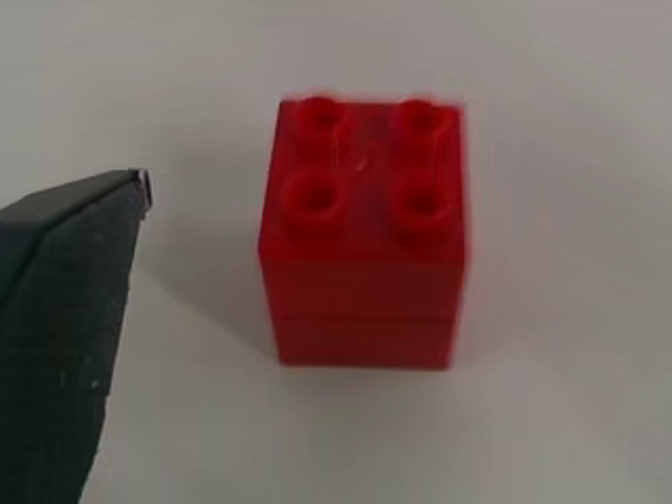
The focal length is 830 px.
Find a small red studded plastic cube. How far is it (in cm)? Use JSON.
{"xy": [366, 232], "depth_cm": 12.8}
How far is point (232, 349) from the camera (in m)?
0.155
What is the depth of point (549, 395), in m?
0.147
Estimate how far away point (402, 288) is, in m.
0.132
